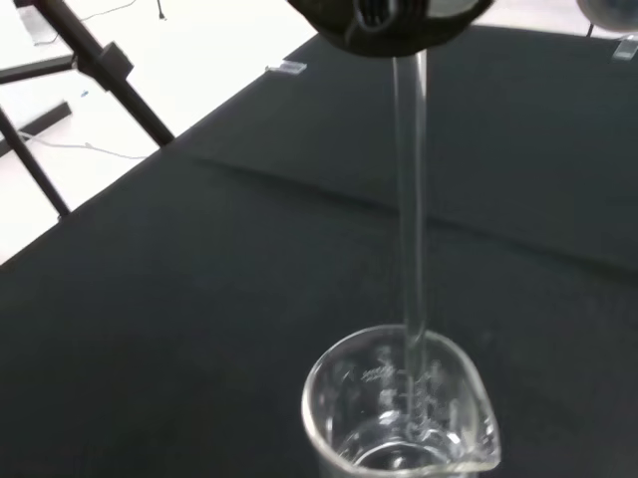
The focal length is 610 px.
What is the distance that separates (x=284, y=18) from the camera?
274.2cm

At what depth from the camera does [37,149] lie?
7.062 feet

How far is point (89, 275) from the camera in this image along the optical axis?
1.508 ft

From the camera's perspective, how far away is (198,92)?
90.65 inches

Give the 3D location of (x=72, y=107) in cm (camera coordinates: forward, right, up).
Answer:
(236.9, -96.2, 51.4)

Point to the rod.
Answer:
(409, 199)

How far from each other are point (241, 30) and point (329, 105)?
7.487 ft

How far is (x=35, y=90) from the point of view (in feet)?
7.792

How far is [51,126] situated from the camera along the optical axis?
225.6 cm

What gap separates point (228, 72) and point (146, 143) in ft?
1.792

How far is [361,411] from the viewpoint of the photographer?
0.271 meters

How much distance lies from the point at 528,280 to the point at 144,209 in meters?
0.312

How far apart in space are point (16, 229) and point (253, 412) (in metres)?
1.719

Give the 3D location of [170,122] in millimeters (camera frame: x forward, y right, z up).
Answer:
(2141, -528, 411)

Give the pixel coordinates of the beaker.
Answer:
(399,419)

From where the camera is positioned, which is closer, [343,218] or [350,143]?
[343,218]

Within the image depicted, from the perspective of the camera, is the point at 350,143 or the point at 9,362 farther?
the point at 350,143

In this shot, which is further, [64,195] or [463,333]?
[64,195]

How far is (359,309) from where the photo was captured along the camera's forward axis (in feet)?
1.292
